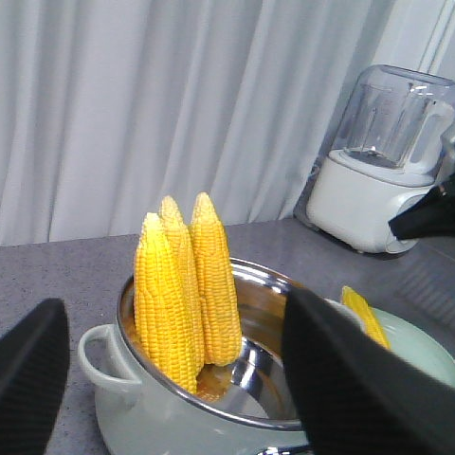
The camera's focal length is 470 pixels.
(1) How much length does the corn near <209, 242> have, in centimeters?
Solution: 18.0
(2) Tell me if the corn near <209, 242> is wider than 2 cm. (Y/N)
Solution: Y
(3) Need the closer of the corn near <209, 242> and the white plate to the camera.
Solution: corn
